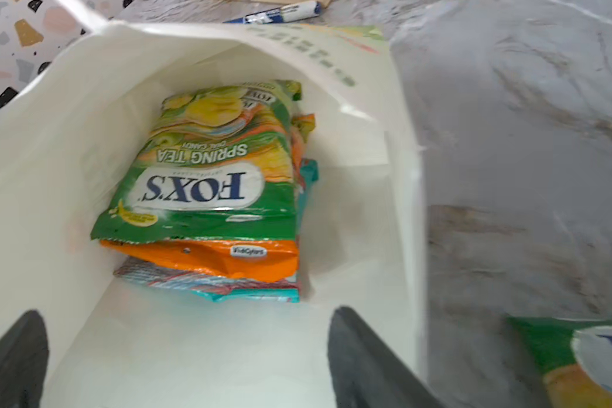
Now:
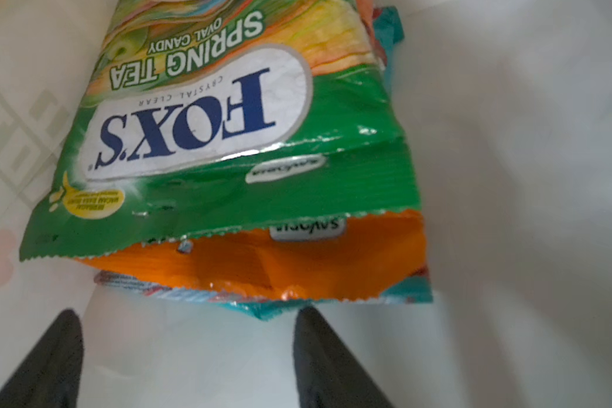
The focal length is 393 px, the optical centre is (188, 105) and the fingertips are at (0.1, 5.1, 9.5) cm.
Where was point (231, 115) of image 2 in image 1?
[223, 190]
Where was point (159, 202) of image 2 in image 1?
[178, 223]
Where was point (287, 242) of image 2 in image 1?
[238, 257]
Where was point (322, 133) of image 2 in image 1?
[263, 207]
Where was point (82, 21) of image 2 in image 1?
[138, 117]
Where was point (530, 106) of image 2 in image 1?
[363, 229]
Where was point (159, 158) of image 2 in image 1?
[181, 202]
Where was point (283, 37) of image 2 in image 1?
[255, 160]
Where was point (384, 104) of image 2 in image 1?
[292, 201]
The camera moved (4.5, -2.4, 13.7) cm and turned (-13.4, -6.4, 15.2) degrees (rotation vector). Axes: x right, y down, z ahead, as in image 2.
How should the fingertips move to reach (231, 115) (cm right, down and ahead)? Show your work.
Same point in image 1: (223, 190)
Lens distortion: small
With the camera's turn undone = (223, 190) rotated by (13.4, 6.4, -15.2) degrees = (275, 81)
Shift in x = 275 - 231 = 44 px
Pixels from centre = 275 - 188 = 87 px
Depth = (focal length * move right - pixels from centre * move ahead) / shift = (393 * 4.5 - 87 * 13.7) / 44 = (1768.5 - 1191.9) / 44 = 576.6 / 44 = 13.1 cm
Right of the camera = (x - centre x) * depth / focal length = (231 - 188) * 13.1 / 393 = 1.4 cm
Down from the camera = (y - centre y) * depth / focal length = (115 - 105) * 13.1 / 393 = 0.3 cm
From the fingertips = (right, down, depth) - fingertips = (1.4, 0.3, 13.1) - (0.1, 5.1, 9.5) = (1.3, -4.8, 3.6) cm
Between the fingers? no
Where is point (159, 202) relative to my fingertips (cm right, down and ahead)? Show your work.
Same point in image 1: (178, 223)
Lens distortion: small
With the camera's turn undone = (178, 223) rotated by (13.4, 6.4, -15.2) degrees = (240, 122)
Shift in x = 240 - 159 = 81 px
Pixels from centre = 240 - 188 = 52 px
Depth = (focal length * move right - pixels from centre * move ahead) / shift = (393 * 4.5 - 52 * 13.7) / 81 = (1768.5 - 712.4) / 81 = 1056.1 / 81 = 13.0 cm
Right of the camera ≈ -1.0 cm
Down from the camera ≈ 3.0 cm
From the fingertips = (right, down, depth) - fingertips = (-1.0, 3.0, 13.0) - (0.1, 5.1, 9.5) = (-1.1, -2.1, 3.5) cm
Between the fingers? no
